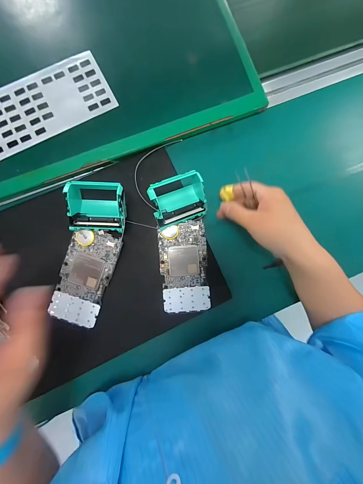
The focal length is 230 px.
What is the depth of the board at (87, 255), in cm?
29.7
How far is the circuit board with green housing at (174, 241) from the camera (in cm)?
31.3
